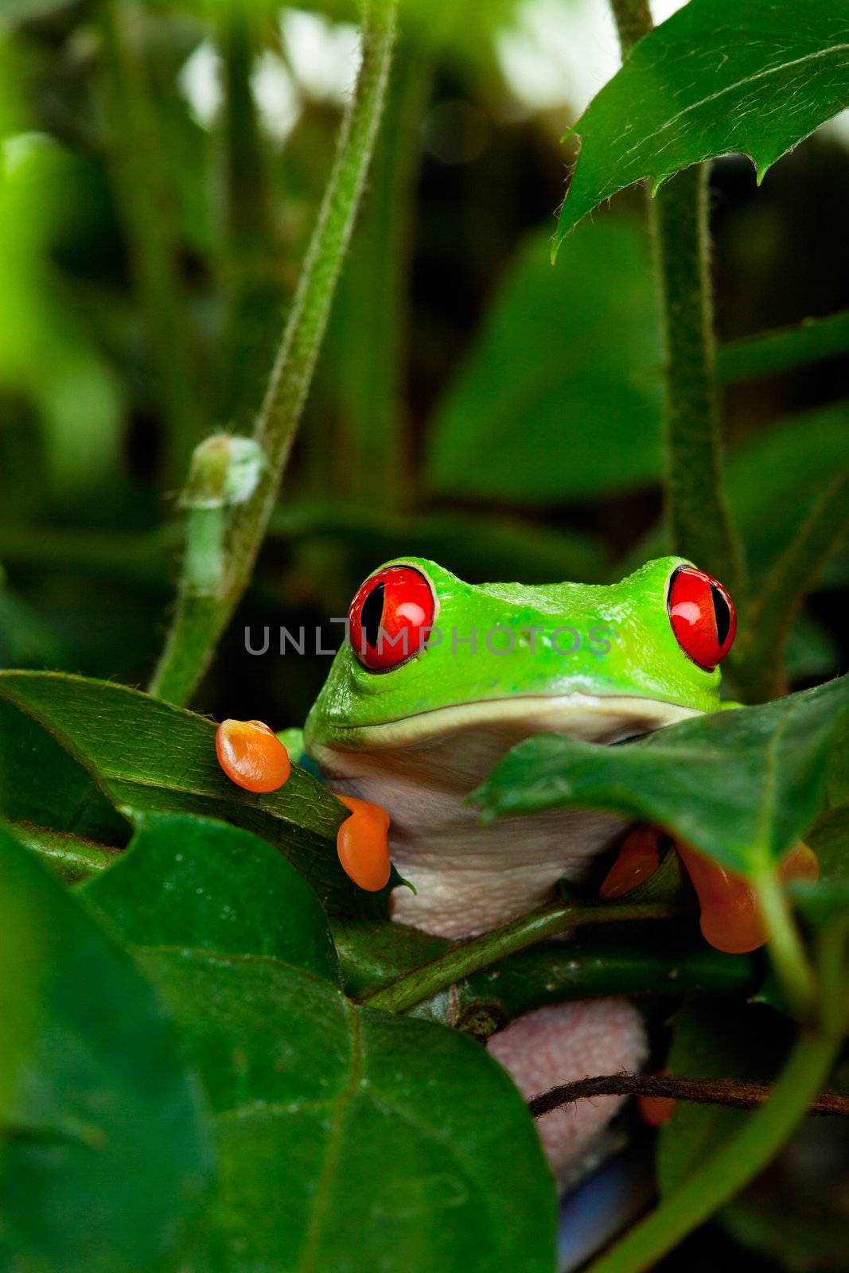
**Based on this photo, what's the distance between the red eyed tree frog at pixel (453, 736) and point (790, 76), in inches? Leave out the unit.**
1.5

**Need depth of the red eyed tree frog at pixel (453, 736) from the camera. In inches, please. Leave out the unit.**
3.6

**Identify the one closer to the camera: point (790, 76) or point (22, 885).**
point (22, 885)

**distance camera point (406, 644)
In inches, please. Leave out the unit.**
3.7

